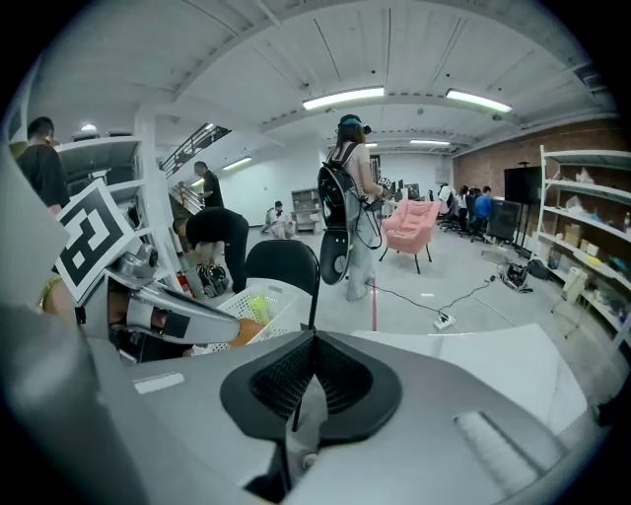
What's the distance to the surface at (182, 205) from the camera position? Round it.
=> That's 408 cm.
The surface at (220, 135) or the surface at (422, 275): which one is farther away from the camera?
=> the surface at (220, 135)
What depth does the camera see the surface at (431, 336) at? Round it.
=> About 46 cm from the camera.
What is the distance between the camera and the surface at (416, 193)? Round it.
=> I'd estimate 252 cm.
Would you say the surface at (393, 283) sits under 70 cm away from the camera?
=> no
If you measured straight from the surface at (416, 193) to the surface at (431, 336) with a ruler, what would you get? Round it.
=> It comes to 302 cm.
Not the pixel distance, the real one: how far is the surface at (220, 135) from the surface at (393, 283)? Round it.
=> My estimate is 487 cm.
